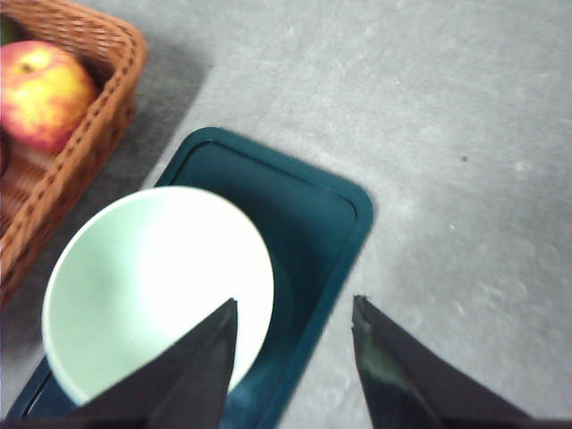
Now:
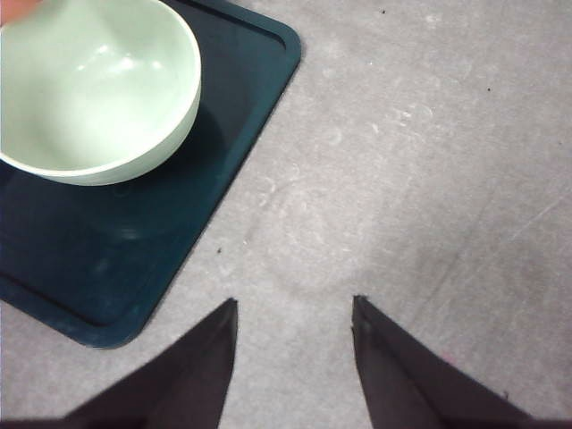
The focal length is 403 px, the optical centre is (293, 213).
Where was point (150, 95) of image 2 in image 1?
[219, 274]
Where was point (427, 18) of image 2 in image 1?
[517, 165]
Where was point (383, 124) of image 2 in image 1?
[469, 304]
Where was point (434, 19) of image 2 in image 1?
[525, 166]
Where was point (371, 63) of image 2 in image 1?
[452, 225]
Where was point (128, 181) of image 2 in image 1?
hidden
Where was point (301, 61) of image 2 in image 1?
[373, 223]
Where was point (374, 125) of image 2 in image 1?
[459, 305]
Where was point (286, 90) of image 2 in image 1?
[358, 258]
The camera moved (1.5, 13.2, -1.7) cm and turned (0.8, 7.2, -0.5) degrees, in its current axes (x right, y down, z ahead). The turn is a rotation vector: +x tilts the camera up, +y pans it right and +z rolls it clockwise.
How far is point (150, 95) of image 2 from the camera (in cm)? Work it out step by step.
In image 1: (219, 274)
Lens distortion: small
Corrected for the turn = (219, 274) rotated by (-0.8, -7.2, 0.5) degrees = (164, 281)
Parallax in y = 281 − 95 = 186 px
Pixels from centre = 281 − 213 = 68 px
Depth = (focal length × move down − pixels from centre × move ahead) / parallax = (403 × 13.2 − 68 × (-1.7)) / 186 = (5319.6 − (-115.6)) / 186 = 5435.2 / 186 = 29.2 cm
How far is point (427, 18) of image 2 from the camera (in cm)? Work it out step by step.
In image 1: (517, 165)
Lens distortion: small
Corrected for the turn = (517, 165) rotated by (-0.8, -7.2, 0.5) degrees = (455, 175)
Parallax in y = 175 − 18 = 157 px
Pixels from centre = 175 − 213 = -38 px
Depth = (focal length × move down − pixels from centre × move ahead) / parallax = (403 × 13.2 − (-38) × (-1.7)) / 157 = (5319.6 − 64.6) / 157 = 5255 / 157 = 33.5 cm
